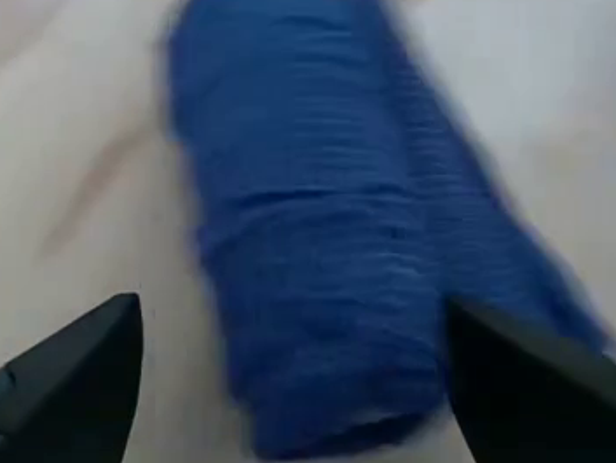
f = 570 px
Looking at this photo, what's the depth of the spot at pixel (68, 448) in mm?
69
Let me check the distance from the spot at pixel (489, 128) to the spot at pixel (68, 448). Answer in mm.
144
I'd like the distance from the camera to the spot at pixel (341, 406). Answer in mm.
89
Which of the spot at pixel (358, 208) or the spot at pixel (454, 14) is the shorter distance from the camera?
spot at pixel (358, 208)
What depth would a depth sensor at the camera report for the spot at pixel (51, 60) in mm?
153
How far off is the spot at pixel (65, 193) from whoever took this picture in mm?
135
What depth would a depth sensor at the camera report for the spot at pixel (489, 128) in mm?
172
